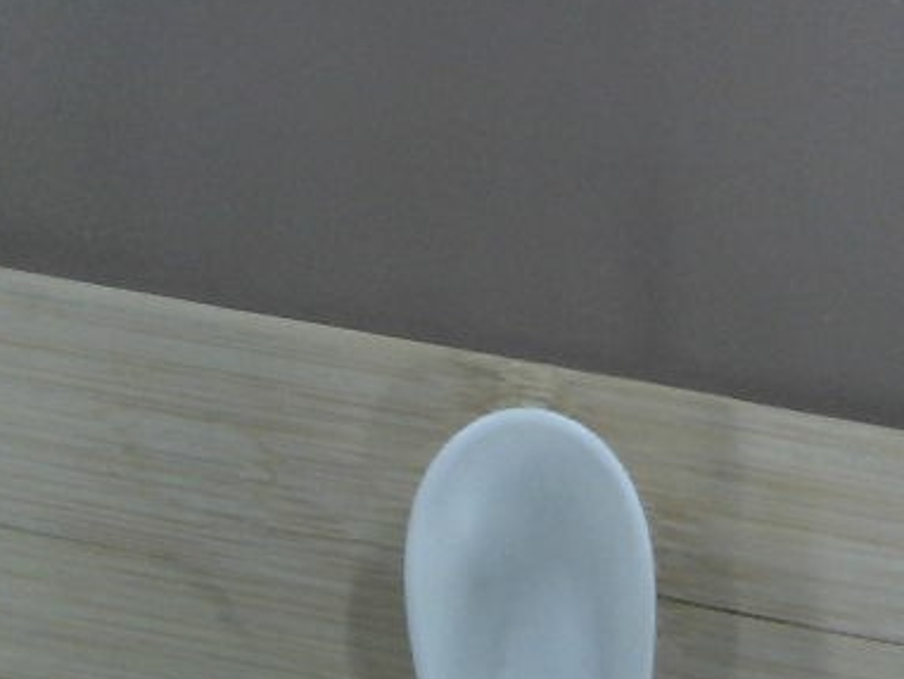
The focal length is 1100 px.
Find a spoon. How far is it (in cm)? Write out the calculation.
Location: (530, 568)
Edges: (409, 625), (653, 625)
Span in the image = 653 - 409 = 244 px
Actual span ~ 3.6 cm
Distance from the camera = focal length * actual span / span in the image = 1100 * 3.6 / 244 = 16.2 cm
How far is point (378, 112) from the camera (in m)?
0.209
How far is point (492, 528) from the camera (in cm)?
16.7
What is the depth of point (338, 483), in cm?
17.9
